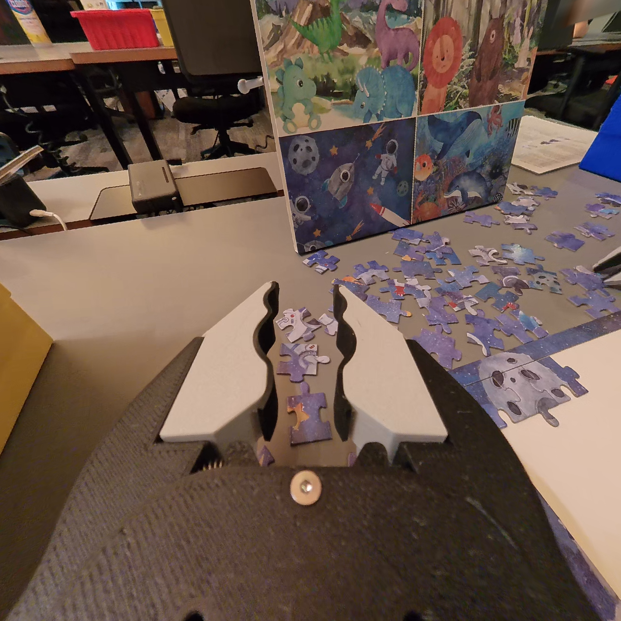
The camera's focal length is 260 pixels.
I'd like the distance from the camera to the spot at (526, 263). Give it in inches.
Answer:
11.0
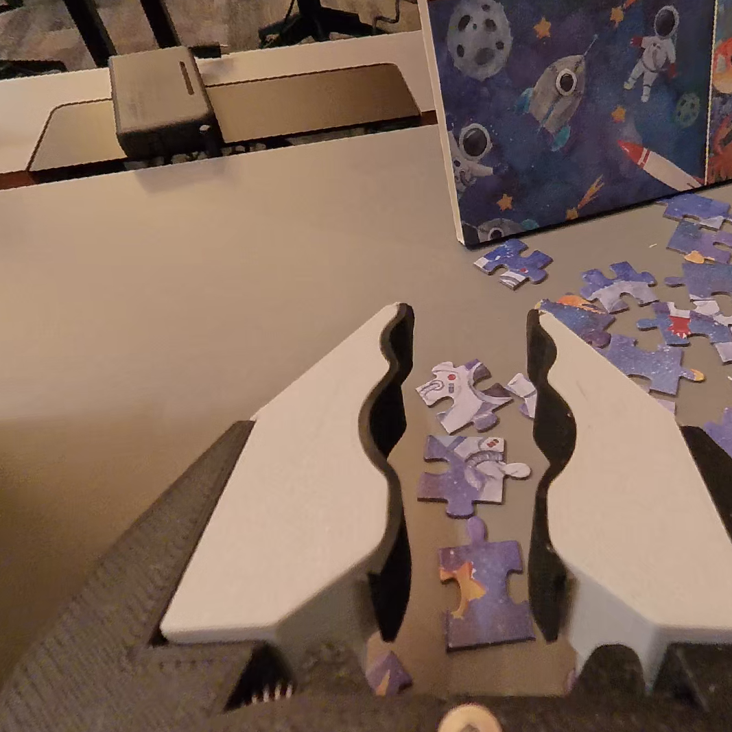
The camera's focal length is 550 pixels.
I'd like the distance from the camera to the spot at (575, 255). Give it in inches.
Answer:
10.6
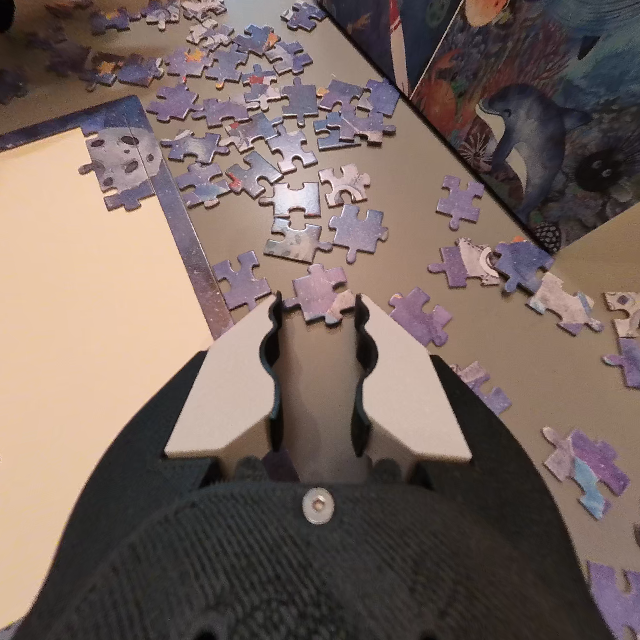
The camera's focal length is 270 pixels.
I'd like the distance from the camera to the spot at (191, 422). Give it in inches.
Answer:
2.7
